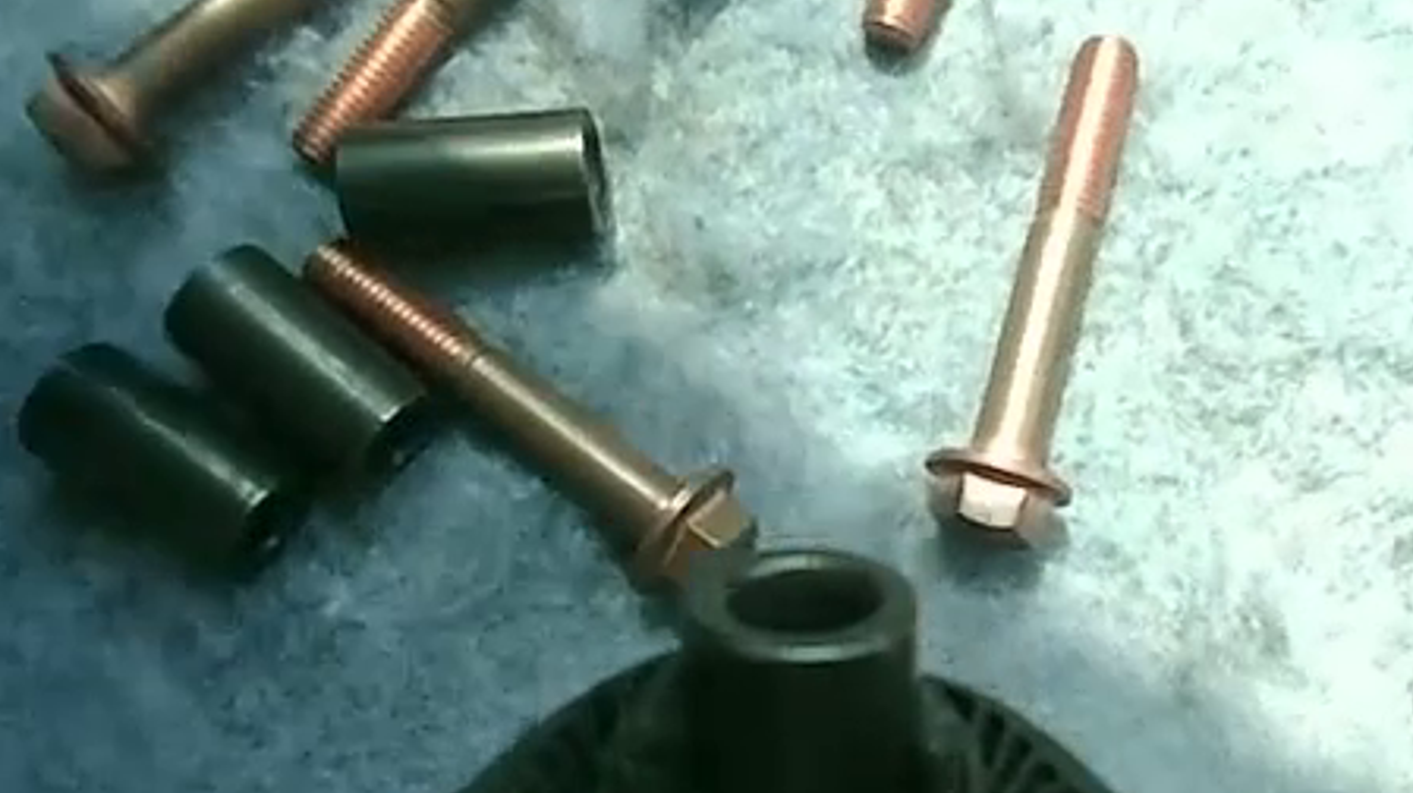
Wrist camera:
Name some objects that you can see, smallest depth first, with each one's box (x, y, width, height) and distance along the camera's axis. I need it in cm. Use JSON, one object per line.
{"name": "copper flange bolt", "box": [302, 242, 453, 346], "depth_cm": 18.5}
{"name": "copper flange bolt", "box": [925, 38, 214, 506], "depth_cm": 18.6}

